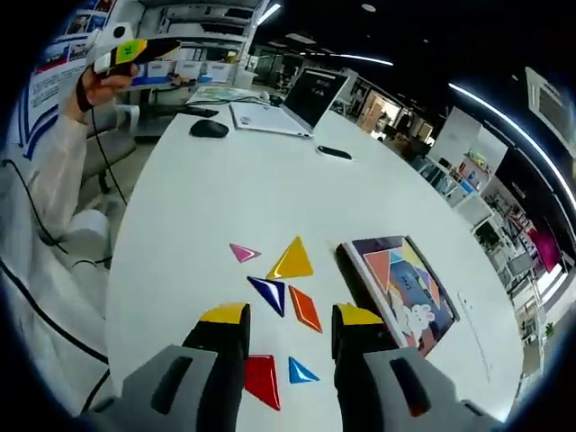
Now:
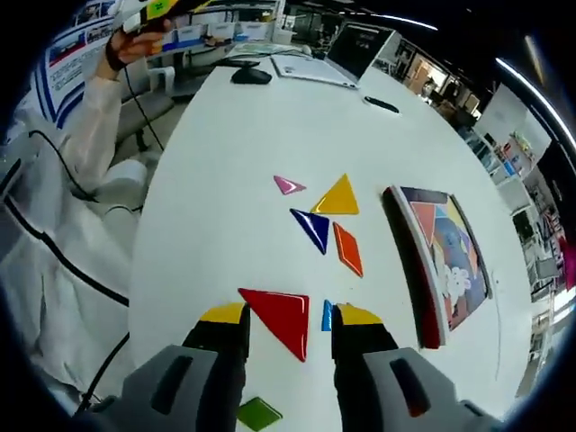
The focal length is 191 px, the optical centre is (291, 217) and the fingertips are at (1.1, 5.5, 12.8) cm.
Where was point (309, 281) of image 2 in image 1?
[271, 342]
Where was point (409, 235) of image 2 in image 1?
[363, 288]
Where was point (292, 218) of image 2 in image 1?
[249, 285]
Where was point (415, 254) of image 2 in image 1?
[371, 304]
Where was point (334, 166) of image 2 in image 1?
[287, 229]
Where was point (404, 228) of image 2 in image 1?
[359, 281]
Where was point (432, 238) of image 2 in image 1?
[388, 284]
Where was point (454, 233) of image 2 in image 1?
[411, 274]
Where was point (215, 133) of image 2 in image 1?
[173, 196]
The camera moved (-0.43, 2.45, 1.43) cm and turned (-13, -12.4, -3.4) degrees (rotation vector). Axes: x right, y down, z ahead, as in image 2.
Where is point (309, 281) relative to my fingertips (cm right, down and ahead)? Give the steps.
Same point in image 1: (271, 342)
Lens distortion: too large to triangulate
Depth by eye ≈ 15.9 cm
Right of the camera ≈ 1.5 cm
Down from the camera ≈ 5.5 cm
Offset = (right, down, depth) − fingertips = (1.5, 5.5, 15.9) − (1.1, 5.5, 12.8) = (0.4, 0.0, 3.1) cm
Would closing now pinch that exact spot? no
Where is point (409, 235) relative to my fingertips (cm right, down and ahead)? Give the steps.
Same point in image 1: (363, 288)
Lens distortion: too large to triangulate
Depth by eye ≈ 18.7 cm
Right of the camera ≈ 13.4 cm
Down from the camera ≈ 2.1 cm
Offset = (right, down, depth) − fingertips = (13.4, 2.1, 18.7) − (1.1, 5.5, 12.8) = (12.3, -3.4, 5.9) cm
Would closing now pinch that exact spot? no
